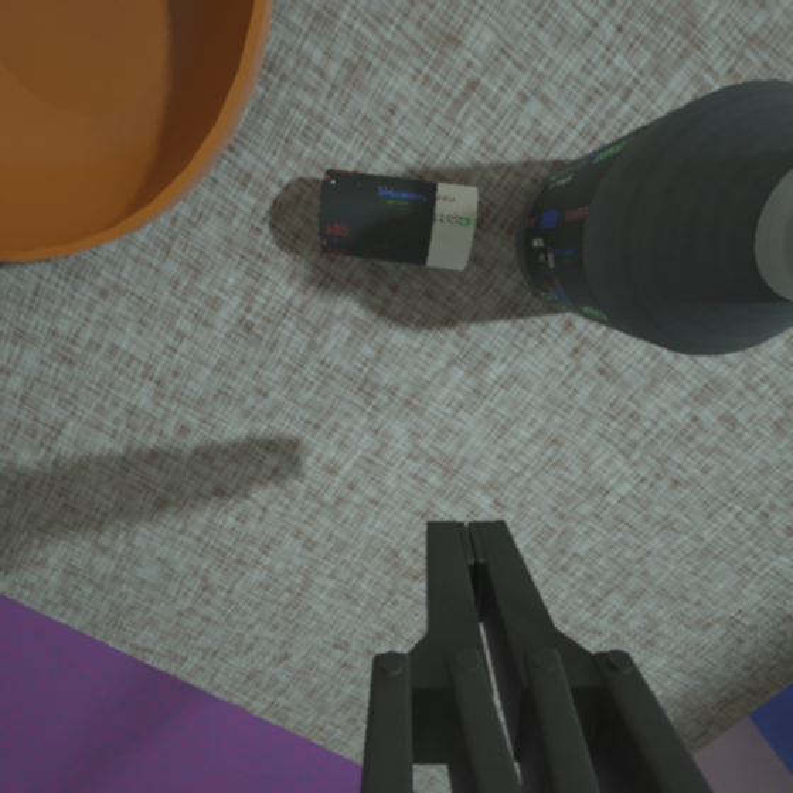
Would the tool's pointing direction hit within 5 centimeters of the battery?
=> no
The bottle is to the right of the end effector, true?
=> yes
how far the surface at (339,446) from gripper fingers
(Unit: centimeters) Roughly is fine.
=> 11 centimeters
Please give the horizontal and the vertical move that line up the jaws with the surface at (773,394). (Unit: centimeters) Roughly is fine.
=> 17 centimeters right, 2 centimeters up
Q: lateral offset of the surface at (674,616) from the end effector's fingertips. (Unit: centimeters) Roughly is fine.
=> 15 centimeters right
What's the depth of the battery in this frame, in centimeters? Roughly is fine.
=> 17 centimeters
